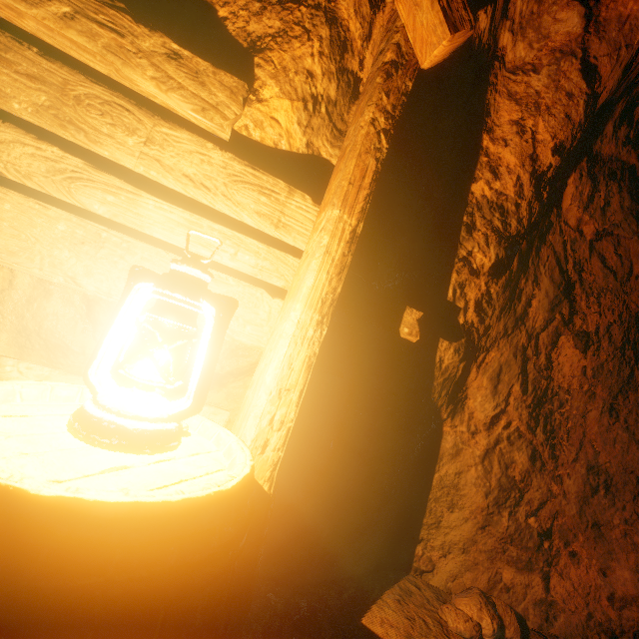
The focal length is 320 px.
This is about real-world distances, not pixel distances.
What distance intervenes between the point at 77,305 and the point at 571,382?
3492 mm

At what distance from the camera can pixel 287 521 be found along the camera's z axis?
1.98 metres

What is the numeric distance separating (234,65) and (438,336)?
184cm

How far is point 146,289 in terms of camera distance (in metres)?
0.75

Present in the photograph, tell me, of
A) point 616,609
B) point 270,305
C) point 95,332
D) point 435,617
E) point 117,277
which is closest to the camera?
point 117,277

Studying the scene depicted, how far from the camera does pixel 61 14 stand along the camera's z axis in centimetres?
111

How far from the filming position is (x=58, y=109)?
3.67ft

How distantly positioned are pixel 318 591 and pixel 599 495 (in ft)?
8.09

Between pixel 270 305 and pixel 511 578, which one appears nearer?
pixel 270 305

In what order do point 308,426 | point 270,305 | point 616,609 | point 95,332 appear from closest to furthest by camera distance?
point 270,305
point 95,332
point 308,426
point 616,609

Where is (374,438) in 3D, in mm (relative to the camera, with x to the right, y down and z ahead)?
(364, 783, 2098)

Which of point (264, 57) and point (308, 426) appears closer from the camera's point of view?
point (264, 57)

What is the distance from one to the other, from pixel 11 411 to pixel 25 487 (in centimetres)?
38

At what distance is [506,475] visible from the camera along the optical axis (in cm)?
253

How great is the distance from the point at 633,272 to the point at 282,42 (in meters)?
3.28

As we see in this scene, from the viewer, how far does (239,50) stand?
4.77 feet

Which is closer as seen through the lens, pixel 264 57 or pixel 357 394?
pixel 264 57

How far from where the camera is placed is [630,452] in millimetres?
2758

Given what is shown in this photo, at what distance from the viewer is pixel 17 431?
0.58 meters

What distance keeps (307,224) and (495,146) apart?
1.51m

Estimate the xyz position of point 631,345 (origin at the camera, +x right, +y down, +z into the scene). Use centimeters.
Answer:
(273, 23, 279)

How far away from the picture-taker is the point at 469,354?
2240mm

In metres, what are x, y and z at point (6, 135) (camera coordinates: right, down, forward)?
(-1.05, -0.62, 1.07)
